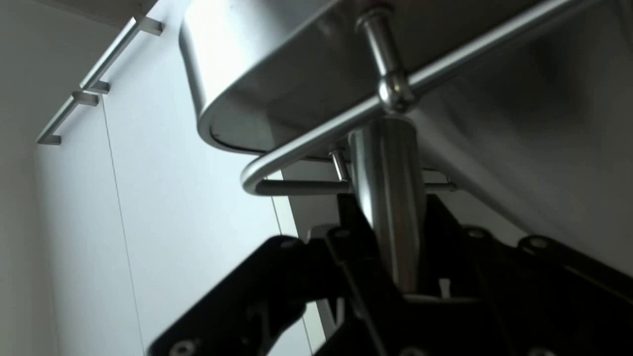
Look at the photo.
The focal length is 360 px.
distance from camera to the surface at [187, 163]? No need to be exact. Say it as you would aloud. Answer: forty-five centimetres
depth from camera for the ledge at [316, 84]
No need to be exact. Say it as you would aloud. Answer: seventeen centimetres
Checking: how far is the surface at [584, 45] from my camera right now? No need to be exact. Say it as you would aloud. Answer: seventeen centimetres
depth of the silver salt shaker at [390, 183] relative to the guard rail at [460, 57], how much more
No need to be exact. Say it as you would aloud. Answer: three centimetres
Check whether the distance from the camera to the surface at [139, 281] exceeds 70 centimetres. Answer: no
